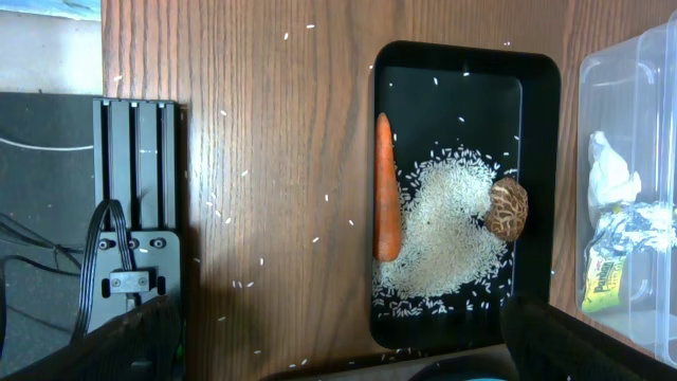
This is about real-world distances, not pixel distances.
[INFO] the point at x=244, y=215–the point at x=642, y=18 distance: 48.8 cm
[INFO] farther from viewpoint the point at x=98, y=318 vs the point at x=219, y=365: the point at x=219, y=365
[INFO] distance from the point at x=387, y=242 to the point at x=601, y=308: 27.9 cm
